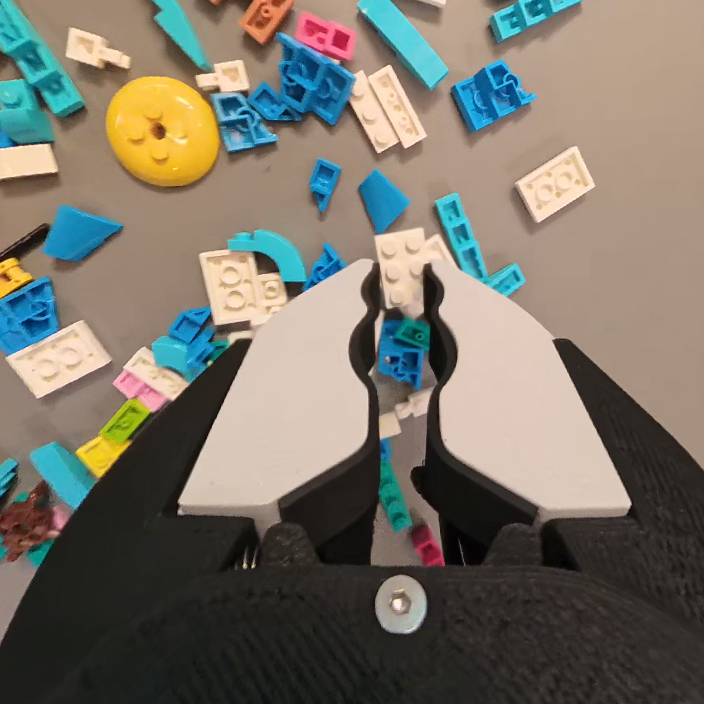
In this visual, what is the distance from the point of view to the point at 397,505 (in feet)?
0.602

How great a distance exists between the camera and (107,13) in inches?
5.02

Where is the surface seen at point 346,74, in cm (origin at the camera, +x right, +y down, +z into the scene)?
(-0.1, -8.2, 12.5)

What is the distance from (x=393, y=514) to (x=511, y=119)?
153 mm

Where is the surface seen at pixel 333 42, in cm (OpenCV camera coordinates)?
(-0.5, -9.4, 12.7)

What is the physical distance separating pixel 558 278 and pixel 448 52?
0.289 ft

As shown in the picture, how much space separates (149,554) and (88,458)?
4.86 inches

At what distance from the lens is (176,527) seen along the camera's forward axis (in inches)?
2.64

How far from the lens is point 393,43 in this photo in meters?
0.124

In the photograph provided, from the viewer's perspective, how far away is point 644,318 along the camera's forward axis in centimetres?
16.5

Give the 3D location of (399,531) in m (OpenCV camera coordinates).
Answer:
(0.021, 0.072, 0.193)

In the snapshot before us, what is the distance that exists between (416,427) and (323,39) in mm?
137

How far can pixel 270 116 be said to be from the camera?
0.439ft

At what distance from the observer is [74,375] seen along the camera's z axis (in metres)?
0.160

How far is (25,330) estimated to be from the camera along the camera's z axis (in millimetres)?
154

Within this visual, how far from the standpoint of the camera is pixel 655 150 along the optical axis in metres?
0.142
